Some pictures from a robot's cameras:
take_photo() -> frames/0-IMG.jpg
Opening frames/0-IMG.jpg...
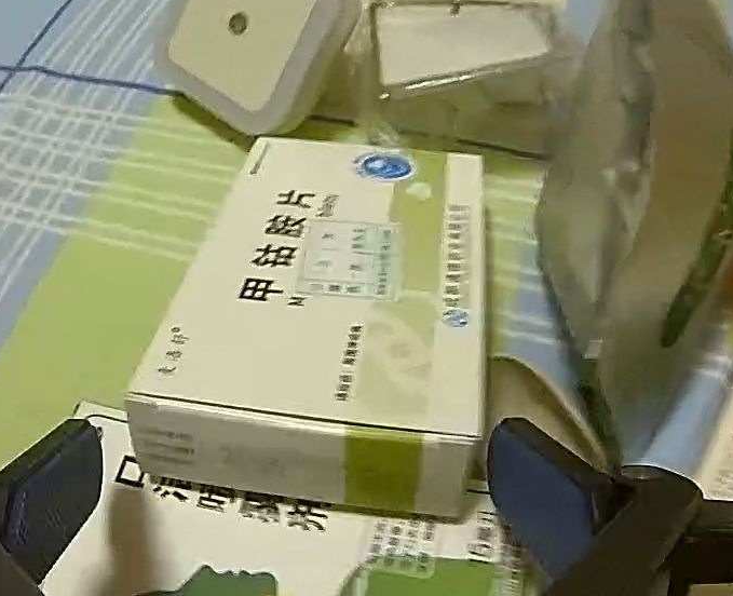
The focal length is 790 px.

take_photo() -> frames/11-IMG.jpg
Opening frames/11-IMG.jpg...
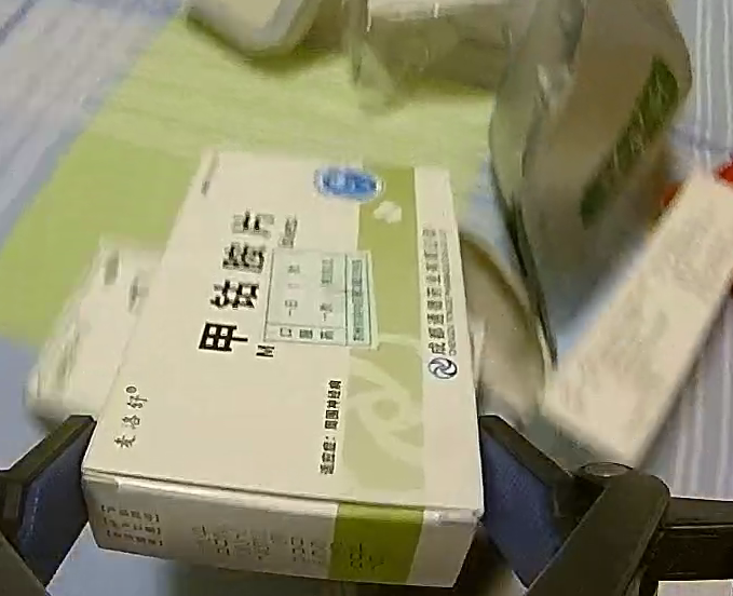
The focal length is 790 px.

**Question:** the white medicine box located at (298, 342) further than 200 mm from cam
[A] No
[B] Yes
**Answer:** A

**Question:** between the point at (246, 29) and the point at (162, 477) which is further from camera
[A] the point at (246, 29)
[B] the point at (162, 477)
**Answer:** A

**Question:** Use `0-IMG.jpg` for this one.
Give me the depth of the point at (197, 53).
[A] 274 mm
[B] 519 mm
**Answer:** A

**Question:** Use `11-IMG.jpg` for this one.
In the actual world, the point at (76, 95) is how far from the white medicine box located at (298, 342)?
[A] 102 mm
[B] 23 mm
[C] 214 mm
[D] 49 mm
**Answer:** C

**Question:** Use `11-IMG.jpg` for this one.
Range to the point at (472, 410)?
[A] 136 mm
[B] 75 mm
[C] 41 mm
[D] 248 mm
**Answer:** A

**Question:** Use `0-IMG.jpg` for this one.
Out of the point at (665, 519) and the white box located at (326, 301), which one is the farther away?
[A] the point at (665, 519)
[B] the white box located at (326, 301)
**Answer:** B

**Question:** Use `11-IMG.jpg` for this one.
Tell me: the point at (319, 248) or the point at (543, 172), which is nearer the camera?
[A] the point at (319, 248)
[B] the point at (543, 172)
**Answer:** A

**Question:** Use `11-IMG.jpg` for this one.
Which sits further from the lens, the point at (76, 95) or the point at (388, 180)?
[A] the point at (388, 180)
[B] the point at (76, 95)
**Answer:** B

